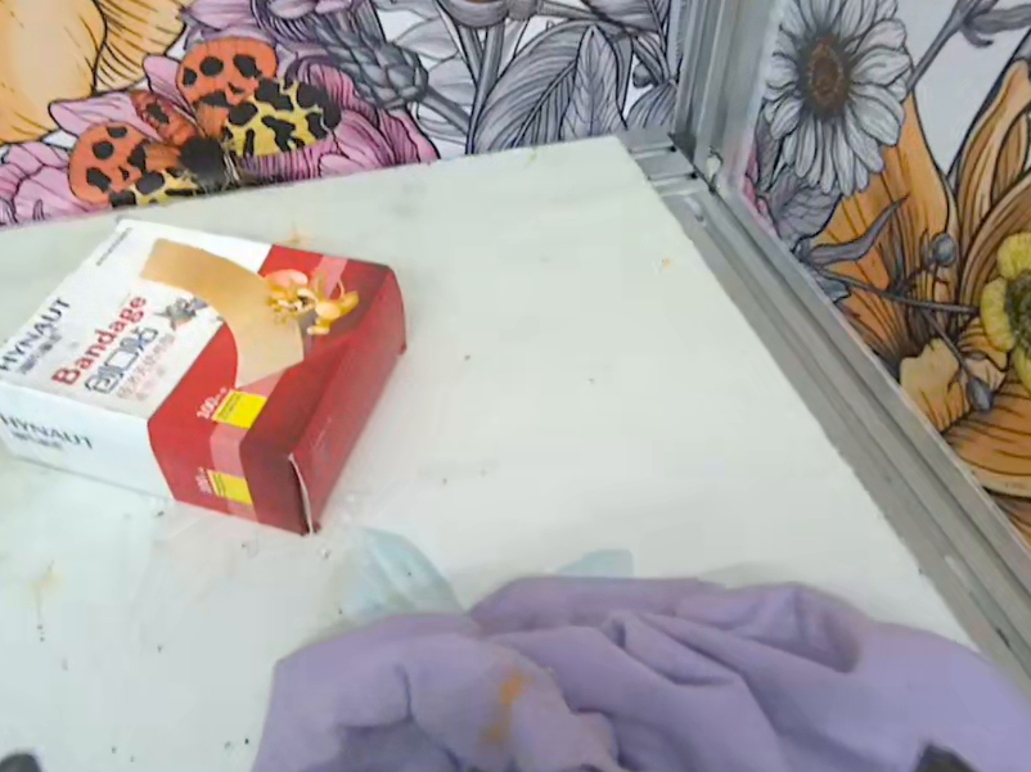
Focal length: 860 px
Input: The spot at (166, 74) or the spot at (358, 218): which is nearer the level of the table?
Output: The spot at (358, 218)
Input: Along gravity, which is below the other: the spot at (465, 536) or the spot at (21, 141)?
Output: The spot at (465, 536)
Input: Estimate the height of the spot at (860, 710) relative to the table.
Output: 0.043 metres
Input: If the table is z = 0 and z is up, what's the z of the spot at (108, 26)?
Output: 0.083 metres
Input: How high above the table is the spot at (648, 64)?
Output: 0.024 metres
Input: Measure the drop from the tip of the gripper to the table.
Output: 0.176 metres
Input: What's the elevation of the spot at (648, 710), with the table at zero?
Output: 0.036 metres
